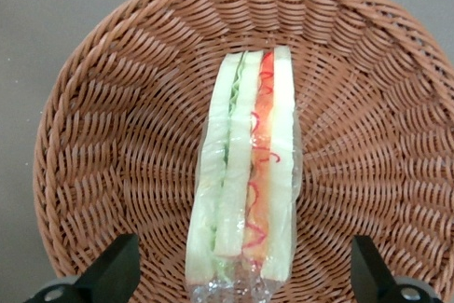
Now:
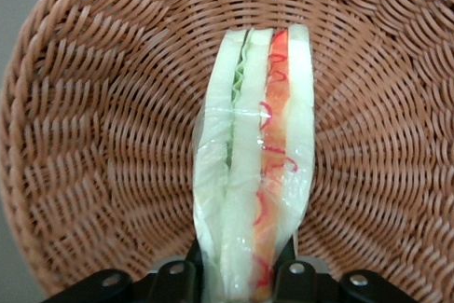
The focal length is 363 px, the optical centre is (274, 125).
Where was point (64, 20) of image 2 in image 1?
[96, 65]
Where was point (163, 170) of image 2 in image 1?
[173, 188]
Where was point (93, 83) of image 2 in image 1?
[114, 114]
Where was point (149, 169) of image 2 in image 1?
[160, 187]
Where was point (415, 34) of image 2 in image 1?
[382, 72]
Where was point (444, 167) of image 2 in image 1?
[411, 181]
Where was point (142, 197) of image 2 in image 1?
[154, 212]
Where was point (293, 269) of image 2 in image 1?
on the gripper
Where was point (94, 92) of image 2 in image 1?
[114, 122]
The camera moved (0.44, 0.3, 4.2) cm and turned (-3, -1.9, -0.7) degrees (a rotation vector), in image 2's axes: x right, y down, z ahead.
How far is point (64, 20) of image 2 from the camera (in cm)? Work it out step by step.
Match in image 1: (96, 65)
Lens distortion: small
Without the rotation = (96, 65) rotated by (3, 1.9, 0.7) degrees = (110, 44)
Disparity in x = 110 - 64 = 46 px
Pixels from centre = 110 - 274 = -164 px
Depth = (focal length * move right - pixels from centre * move ahead) / disparity = (363 * 0.44 - (-164) * 4.2) / 46 = (159.72 - (-688.8)) / 46 = 848.52 / 46 = 18.4 cm
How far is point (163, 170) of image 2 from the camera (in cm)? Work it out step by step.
Match in image 1: (173, 188)
Lens distortion: small
Without the rotation = (173, 188) rotated by (3, 1.9, 0.7) degrees = (186, 167)
Disparity in x = 186 - 163 = 23 px
Pixels from centre = 186 - 274 = -88 px
Depth = (focal length * move right - pixels from centre * move ahead) / disparity = (363 * 0.44 - (-88) * 4.2) / 23 = (159.72 - (-369.6)) / 23 = 529.32 / 23 = 23.0 cm
